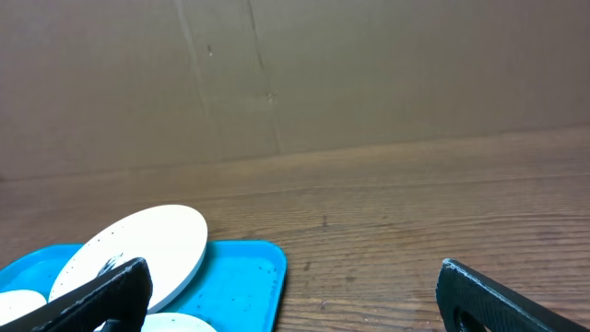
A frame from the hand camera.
Query: In the wrist camera's image, what's the vertical gap between the tray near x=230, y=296 and the gripper's pointing direction, in centimetres?
Result: Down 19.1 cm
Query: Estimate how far the tray sits to the left or right of the gripper tips. Give it in centimetres.
Result: Left 6.7 cm
Query: the white plate near x=160, y=234 less than 18 cm from the end effector fingertips
(Y/N)
Result: N
